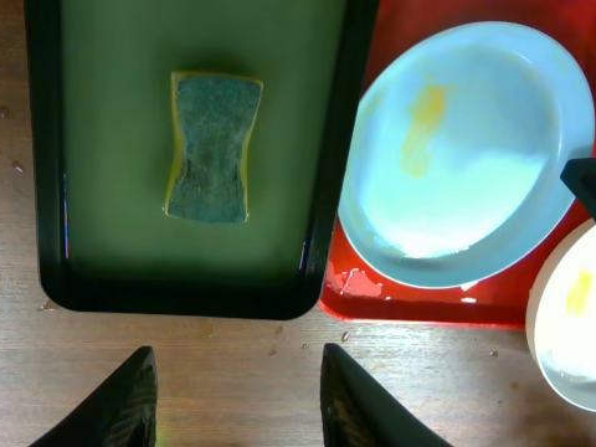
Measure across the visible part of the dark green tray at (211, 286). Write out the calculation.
True size ~ 19.4 cm
Opposite edges: (35, 159), (345, 159)
Size in the image = 345 - 35 = 310 px
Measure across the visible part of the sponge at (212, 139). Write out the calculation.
True size ~ 9.1 cm
Opposite edges: (207, 221), (217, 75)
Size in the image = sqrt((217 - 207)**2 + (221 - 75)**2) = 146 px
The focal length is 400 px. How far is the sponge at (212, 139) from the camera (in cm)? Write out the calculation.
Depth = focal length * true size / size in the image = 400 * 9.1 / 146 = 24.9 cm
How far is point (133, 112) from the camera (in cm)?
26.1
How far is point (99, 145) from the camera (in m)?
0.27
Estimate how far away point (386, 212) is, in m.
0.31
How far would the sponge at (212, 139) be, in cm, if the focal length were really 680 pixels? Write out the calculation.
Depth = focal length * true size / size in the image = 680 * 9.1 / 146 = 42.4 cm
